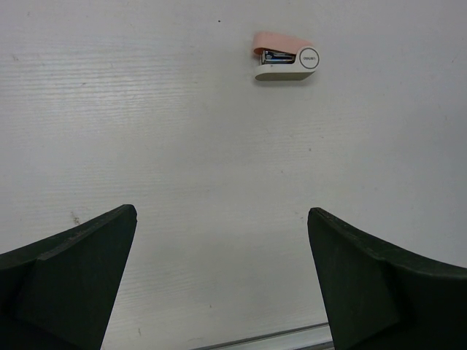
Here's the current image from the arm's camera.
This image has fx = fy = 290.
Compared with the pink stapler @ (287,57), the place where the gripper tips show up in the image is lower.
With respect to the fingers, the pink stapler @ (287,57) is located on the right.
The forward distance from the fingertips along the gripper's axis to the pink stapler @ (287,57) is 18.5 cm.
